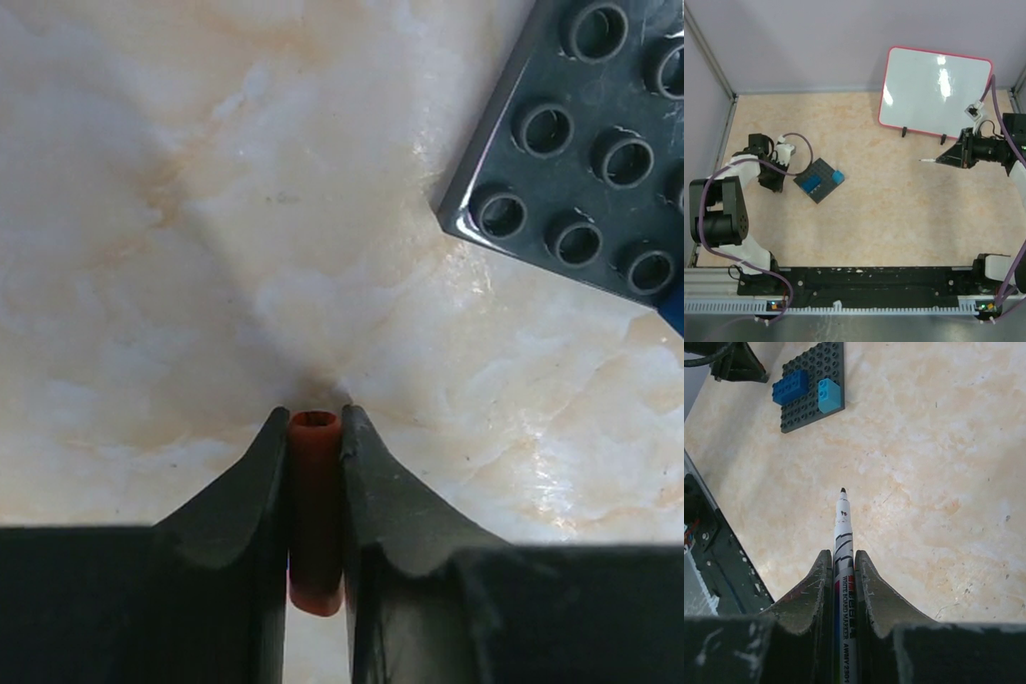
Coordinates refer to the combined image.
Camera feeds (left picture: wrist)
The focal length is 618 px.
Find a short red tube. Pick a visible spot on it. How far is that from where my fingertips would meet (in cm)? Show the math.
Where the fingertips would meet: pixel (319, 422), depth ≈ 14.9 cm
Short red tube: pixel (315, 492), depth ≈ 12.2 cm
Ahead = object depth − fingertip depth = 12.2 − 14.9 = -2.7 cm
Right of the fingertips ≈ -0.1 cm
Down from the fingertips ≈ 1.1 cm
Total distance = √(ahead² + right² + down²) = √((-2.7)² + (-0.1)² + 1.1²) = 2.9 cm
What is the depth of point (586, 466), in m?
0.159
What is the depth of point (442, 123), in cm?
11.6
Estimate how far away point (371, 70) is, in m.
0.111
